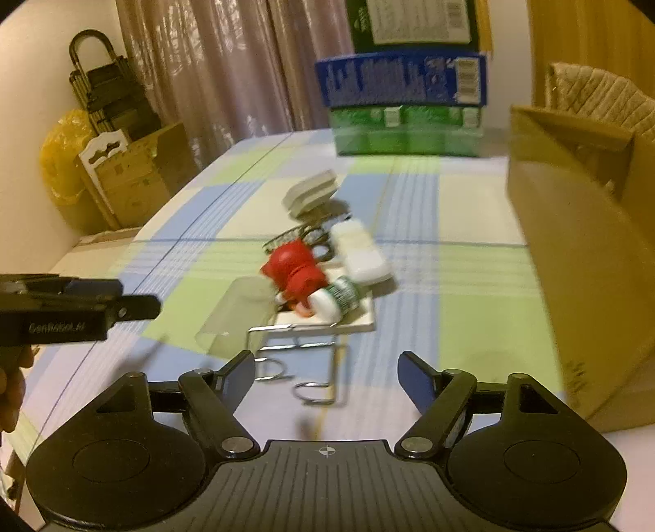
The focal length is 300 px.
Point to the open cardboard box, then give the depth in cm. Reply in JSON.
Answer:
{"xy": [581, 246], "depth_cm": 15.1}

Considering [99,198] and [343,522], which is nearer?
[343,522]

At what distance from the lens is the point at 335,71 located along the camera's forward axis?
41.6 centimetres

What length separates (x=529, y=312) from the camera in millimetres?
223

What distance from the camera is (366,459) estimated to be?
5.4 centimetres

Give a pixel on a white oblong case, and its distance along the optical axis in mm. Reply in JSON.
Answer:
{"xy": [360, 256], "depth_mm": 281}

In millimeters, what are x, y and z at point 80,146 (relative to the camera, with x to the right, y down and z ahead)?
(-1174, -648, 997)

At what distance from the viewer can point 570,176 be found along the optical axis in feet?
0.509

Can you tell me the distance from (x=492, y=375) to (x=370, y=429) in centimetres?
9.6

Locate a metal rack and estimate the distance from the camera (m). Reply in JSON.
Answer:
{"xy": [302, 355], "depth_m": 0.240}

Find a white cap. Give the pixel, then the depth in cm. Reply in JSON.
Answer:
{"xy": [333, 301], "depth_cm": 23.9}

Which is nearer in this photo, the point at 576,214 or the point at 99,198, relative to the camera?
the point at 576,214

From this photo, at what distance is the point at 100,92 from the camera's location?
114.5cm

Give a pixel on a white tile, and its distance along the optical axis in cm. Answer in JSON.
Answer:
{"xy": [360, 323], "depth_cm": 25.1}

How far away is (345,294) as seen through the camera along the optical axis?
9.59 inches

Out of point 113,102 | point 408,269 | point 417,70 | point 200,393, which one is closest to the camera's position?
point 200,393

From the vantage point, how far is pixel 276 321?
27.1 centimetres

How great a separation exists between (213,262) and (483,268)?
1.015ft

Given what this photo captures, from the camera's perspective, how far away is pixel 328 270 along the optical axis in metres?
0.314

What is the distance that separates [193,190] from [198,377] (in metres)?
0.566

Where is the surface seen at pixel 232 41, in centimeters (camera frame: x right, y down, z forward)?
(-48.8, -124.7, 116.9)

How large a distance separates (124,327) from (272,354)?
20.3 cm

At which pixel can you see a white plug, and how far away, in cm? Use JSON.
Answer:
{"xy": [310, 192], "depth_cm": 35.3}
